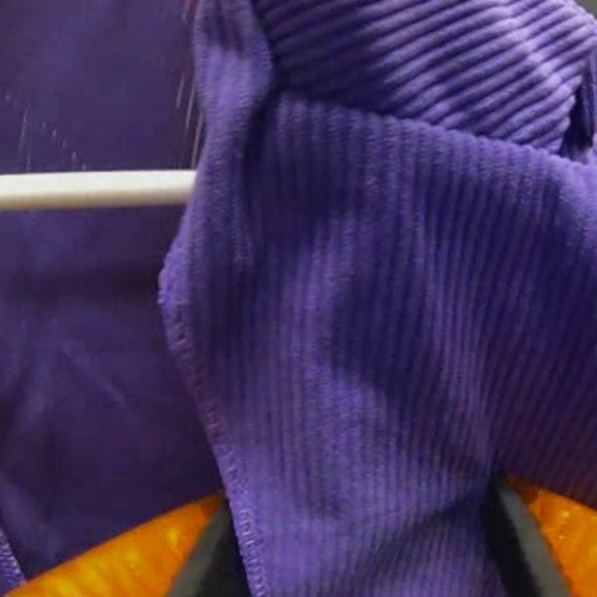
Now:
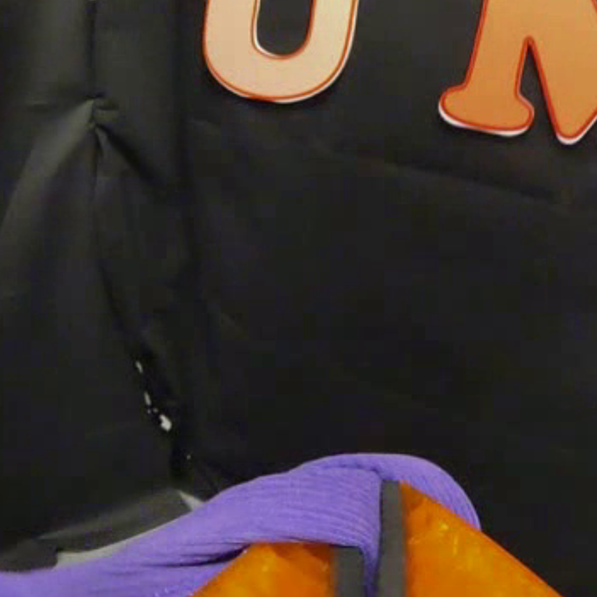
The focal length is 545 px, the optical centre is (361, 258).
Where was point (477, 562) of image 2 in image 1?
on the gripper
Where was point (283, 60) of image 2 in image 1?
hidden
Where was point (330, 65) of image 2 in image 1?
hidden
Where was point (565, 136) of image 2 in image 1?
out of view
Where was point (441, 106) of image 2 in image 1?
hidden
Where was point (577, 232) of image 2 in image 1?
out of view
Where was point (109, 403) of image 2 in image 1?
hidden
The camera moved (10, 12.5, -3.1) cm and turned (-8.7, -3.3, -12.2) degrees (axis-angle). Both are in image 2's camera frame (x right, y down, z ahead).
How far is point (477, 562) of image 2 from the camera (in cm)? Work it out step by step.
In image 1: it moves with the camera, so can't triangulate
Depth by eye ≈ 9.5 cm
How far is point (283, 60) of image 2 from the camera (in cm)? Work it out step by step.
In image 1: hidden, so can't triangulate
Depth by eye ≈ 77.9 cm
